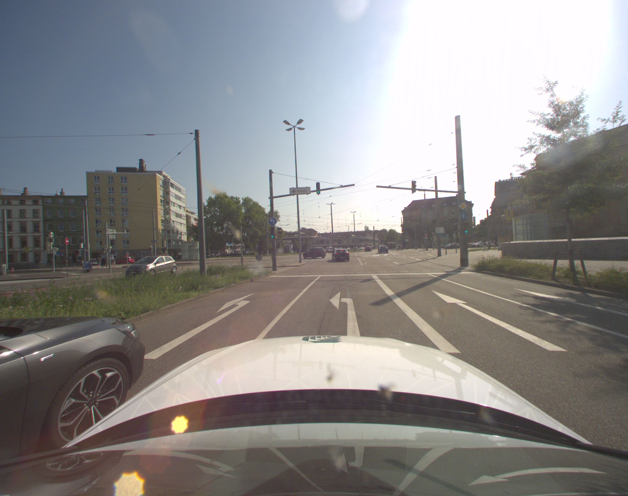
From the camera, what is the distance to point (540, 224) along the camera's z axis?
25.2m

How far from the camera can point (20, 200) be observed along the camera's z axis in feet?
183

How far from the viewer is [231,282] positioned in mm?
9888

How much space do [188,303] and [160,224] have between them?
68856 millimetres

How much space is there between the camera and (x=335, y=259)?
26.8m

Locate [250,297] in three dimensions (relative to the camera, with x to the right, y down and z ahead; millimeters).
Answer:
(-2174, 1613, 7571)

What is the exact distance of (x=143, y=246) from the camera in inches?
2375

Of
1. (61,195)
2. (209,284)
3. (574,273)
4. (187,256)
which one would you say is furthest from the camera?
(61,195)

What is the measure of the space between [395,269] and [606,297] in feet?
32.3

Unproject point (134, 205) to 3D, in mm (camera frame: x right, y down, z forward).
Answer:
(-47099, -10394, 60176)

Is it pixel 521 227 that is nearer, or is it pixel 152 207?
pixel 521 227

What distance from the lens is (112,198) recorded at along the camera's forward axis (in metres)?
59.1

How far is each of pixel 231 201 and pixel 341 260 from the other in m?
50.7

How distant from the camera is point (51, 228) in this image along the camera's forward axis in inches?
2243

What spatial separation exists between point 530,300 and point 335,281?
6.76 meters

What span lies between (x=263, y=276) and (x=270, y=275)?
113 cm

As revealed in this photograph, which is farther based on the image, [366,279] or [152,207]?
[152,207]

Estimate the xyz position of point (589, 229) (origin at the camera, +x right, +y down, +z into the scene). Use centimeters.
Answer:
(3239, -198, 2805)

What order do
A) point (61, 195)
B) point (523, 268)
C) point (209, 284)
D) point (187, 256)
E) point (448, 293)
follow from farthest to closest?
point (61, 195), point (187, 256), point (523, 268), point (209, 284), point (448, 293)

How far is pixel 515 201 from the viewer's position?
1058 centimetres

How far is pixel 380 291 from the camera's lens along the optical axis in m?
8.13

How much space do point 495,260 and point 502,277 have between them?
8.11ft

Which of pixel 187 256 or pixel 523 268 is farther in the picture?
pixel 187 256
